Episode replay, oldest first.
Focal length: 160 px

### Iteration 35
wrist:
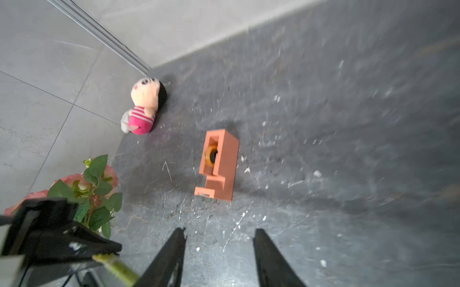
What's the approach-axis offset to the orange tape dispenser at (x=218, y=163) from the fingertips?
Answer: around 16.5 centimetres

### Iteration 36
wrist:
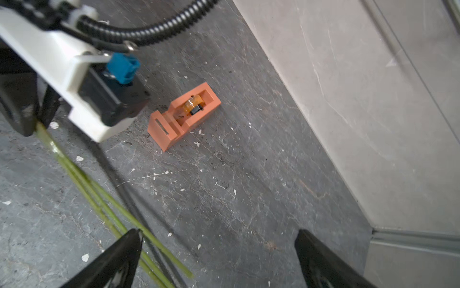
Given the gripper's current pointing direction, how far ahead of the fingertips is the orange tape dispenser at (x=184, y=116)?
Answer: around 17.8 centimetres
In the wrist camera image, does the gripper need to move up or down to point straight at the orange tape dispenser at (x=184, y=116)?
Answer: up
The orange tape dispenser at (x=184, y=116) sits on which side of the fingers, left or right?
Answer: left
